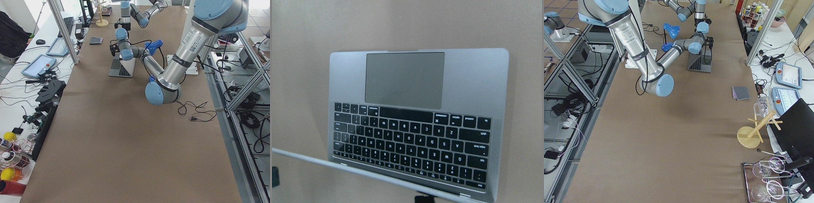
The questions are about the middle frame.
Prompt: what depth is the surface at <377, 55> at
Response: 332 mm.

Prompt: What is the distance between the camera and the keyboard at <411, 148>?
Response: 313 mm.

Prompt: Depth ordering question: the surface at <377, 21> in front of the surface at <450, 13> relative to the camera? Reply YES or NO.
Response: NO.

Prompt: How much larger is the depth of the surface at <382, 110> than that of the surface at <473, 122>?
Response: 56 mm.

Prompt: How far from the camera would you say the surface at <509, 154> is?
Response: 267 mm.

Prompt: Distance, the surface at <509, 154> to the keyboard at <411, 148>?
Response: 140 mm.

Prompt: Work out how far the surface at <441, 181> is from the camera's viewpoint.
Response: 297 mm.

